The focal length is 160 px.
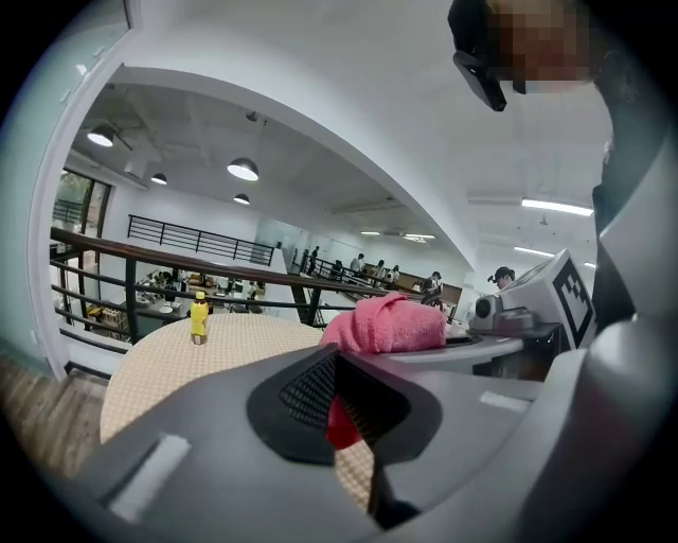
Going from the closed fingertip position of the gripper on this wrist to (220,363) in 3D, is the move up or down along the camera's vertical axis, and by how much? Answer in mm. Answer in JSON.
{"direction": "down", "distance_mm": 329}

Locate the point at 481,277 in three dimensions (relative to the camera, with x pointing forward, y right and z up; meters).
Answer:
(4.945, 5.489, -0.381)

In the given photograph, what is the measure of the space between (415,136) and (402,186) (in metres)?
1.185

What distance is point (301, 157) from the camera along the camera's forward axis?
13.719ft

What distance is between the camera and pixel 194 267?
2.716ft

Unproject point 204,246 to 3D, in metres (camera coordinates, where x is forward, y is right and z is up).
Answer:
(5.504, -5.602, 0.875)

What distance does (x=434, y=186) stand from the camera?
2.393 meters

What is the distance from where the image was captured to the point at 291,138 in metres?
3.386

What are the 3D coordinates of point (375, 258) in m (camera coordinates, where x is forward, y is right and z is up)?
(7.218, 1.681, 0.427)

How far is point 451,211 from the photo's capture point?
2.978 m

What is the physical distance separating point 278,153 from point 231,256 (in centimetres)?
469.6

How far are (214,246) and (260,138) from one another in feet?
15.644

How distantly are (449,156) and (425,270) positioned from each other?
4.784 m

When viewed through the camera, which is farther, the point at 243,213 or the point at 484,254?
the point at 243,213

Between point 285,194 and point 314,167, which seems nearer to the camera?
point 314,167

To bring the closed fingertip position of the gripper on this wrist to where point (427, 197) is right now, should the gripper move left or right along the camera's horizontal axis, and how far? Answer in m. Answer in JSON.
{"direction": "right", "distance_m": 1.367}

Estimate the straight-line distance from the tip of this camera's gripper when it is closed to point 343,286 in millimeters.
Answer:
1465

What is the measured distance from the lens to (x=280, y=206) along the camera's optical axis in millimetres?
6582

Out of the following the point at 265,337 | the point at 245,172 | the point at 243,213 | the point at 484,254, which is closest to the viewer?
the point at 265,337

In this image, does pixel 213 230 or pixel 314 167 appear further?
pixel 213 230

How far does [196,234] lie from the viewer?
17.157ft

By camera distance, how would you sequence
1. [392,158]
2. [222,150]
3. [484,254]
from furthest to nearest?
[484,254], [222,150], [392,158]

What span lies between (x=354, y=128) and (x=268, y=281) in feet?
5.298

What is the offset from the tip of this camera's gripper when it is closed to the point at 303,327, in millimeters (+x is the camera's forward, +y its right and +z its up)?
(856, -233, -326)

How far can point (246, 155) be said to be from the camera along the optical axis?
13.281ft

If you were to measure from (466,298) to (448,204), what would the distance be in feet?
14.489

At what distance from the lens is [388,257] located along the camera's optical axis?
7102mm
